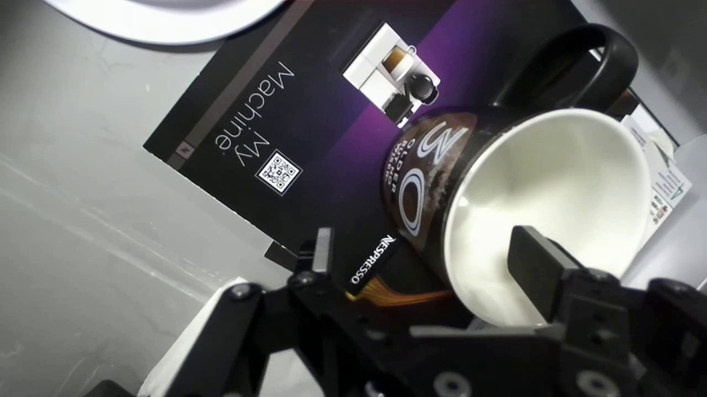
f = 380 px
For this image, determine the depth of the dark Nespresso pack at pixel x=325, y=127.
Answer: 20.8 centimeters
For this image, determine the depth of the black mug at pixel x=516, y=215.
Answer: 22.3 centimeters
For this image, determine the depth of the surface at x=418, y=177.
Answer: 16.8 centimeters
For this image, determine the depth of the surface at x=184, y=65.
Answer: 18.9 centimeters
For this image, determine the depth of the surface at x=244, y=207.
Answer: 21.2 centimeters
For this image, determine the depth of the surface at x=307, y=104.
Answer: 20.3 centimeters
